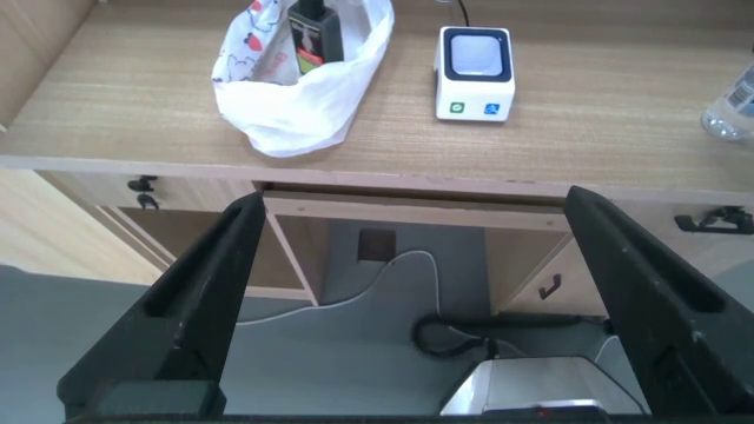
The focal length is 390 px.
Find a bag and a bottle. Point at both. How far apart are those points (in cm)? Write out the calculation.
Bag: at (291, 110), depth ~ 43.3 cm
Bottle: at (315, 21), depth ~ 47.1 cm
Offset across the image ~ 12.2 cm
Depth offset = 47.1 - 43.3 = 3.8 cm
Straight-line distance = sqrt(offset across the image**2 + depth offset**2) = sqrt(12.2**2 + 3.8**2) = 12.8 cm
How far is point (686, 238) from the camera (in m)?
0.608
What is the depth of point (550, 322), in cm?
111.6
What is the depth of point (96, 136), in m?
0.509
